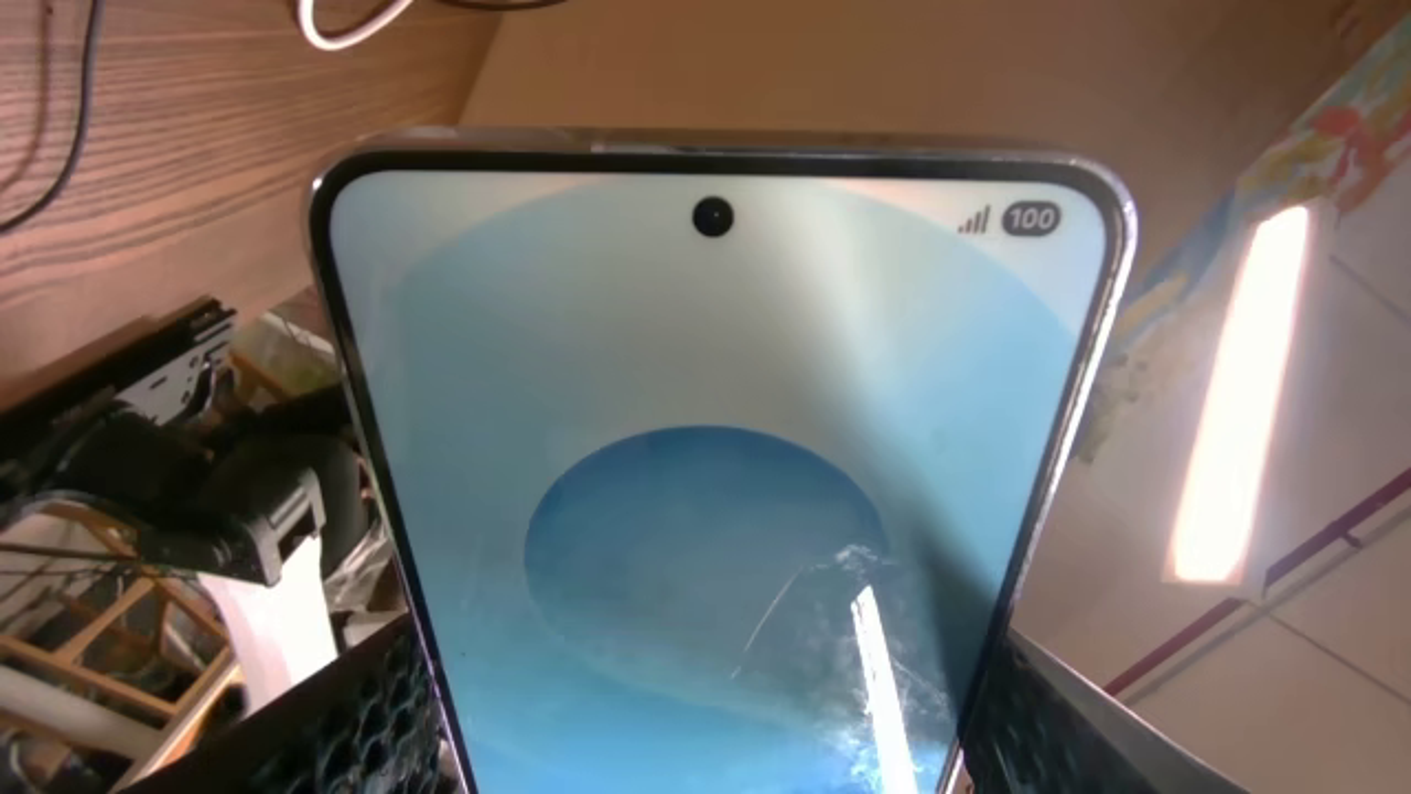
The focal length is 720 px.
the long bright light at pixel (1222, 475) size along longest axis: 1106 millimetres.
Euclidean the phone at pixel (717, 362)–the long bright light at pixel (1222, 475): 2402 millimetres.
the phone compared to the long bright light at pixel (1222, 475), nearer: The phone.
